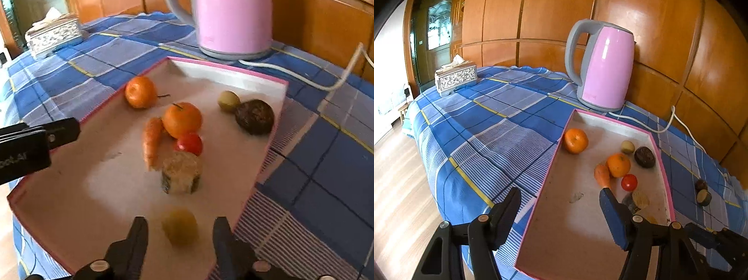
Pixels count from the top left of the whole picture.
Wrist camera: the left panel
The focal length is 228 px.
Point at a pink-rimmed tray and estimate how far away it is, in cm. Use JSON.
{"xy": [274, 122], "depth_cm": 21.8}
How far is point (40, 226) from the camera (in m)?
0.182
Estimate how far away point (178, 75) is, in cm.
33.6
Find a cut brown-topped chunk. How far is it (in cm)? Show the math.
Location: (181, 177)
Edge pixels: (181, 150), (181, 193)
Span in pixels = 193 - 150 = 43 px
Actual span ≈ 3.7 cm
Distance = focal length * actual span / span in pixels = 228 * 3.7 / 43 = 19.6 cm
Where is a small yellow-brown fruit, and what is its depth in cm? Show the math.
Location: (180, 226)
Edge pixels: (165, 234), (197, 223)
Span in pixels = sqrt((197 - 165)^2 + (234 - 223)^2) = 34 px
Actual span ≈ 2.5 cm
Distance = focal length * actual span / span in pixels = 228 * 2.5 / 34 = 16.8 cm
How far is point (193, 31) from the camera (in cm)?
49.7
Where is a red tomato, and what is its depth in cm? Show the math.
Location: (189, 143)
Edge pixels: (179, 138), (203, 146)
Span in pixels = sqrt((203 - 179)^2 + (146 - 138)^2) = 25 px
Actual span ≈ 2.3 cm
Distance = focal length * actual span / span in pixels = 228 * 2.3 / 25 = 21.0 cm
